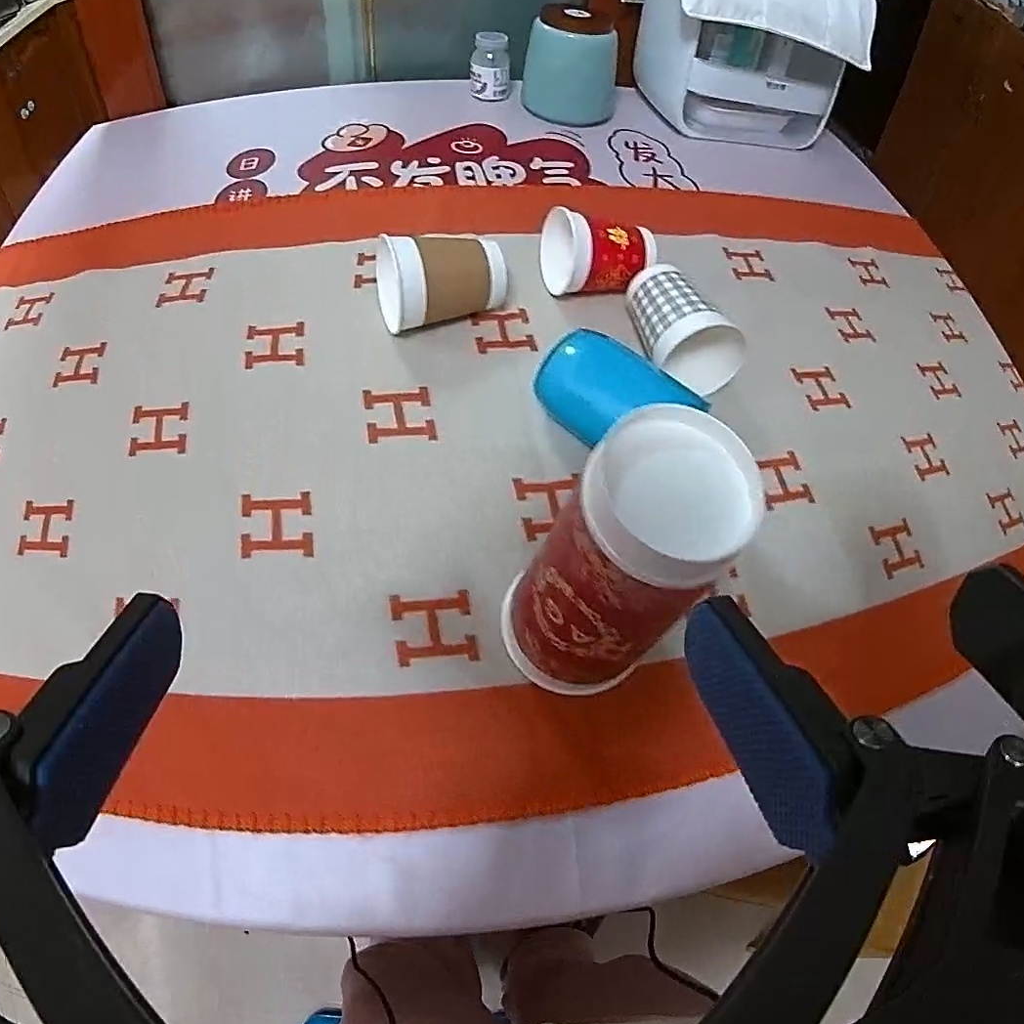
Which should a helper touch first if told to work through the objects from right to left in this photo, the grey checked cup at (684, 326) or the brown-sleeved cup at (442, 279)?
the grey checked cup

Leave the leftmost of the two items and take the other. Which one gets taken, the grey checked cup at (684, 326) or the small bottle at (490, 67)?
the grey checked cup

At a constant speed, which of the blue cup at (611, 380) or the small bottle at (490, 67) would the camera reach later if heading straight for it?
the small bottle

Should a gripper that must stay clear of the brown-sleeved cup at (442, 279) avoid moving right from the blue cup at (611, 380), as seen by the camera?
no

